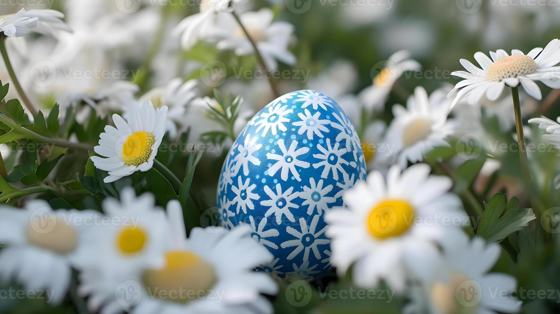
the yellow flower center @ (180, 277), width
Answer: 18mm.
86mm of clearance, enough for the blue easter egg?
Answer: Yes.
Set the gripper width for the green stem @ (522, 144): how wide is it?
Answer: 2mm.
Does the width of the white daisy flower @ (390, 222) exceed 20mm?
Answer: Yes.
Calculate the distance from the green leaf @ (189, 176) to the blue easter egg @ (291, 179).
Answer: 34mm.
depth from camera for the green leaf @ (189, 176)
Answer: 188mm.
